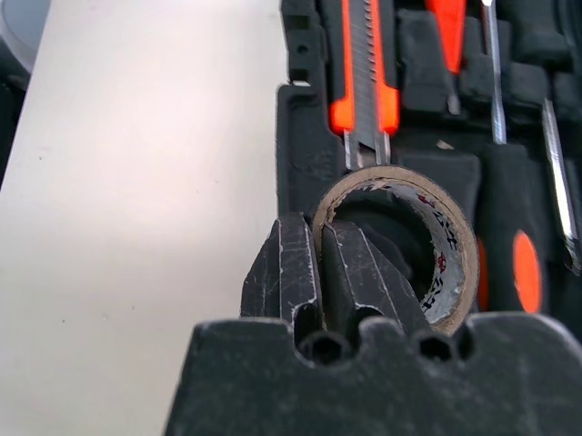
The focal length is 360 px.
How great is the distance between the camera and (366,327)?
0.060 metres

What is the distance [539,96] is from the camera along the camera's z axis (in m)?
0.153

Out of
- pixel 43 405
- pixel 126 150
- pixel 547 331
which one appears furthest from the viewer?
pixel 126 150

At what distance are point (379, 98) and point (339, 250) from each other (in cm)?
9.4

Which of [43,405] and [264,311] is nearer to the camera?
[264,311]

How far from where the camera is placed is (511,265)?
0.413ft

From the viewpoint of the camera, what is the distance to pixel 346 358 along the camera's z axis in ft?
0.197

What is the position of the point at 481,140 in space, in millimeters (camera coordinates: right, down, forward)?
(82, -32, 152)

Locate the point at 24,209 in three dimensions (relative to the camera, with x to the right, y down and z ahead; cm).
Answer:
(-11.2, -0.3, 15.2)

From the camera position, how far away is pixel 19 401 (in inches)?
5.25

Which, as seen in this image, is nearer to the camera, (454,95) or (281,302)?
(281,302)

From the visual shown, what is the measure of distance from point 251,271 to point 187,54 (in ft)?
0.457

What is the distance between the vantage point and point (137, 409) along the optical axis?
135 millimetres

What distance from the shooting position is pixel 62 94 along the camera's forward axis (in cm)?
16.7

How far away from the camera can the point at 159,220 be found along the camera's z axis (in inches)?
6.05

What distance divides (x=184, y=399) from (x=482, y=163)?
0.139m

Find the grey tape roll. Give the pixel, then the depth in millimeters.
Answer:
(455,246), 116 millimeters

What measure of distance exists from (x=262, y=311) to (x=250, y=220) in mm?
93
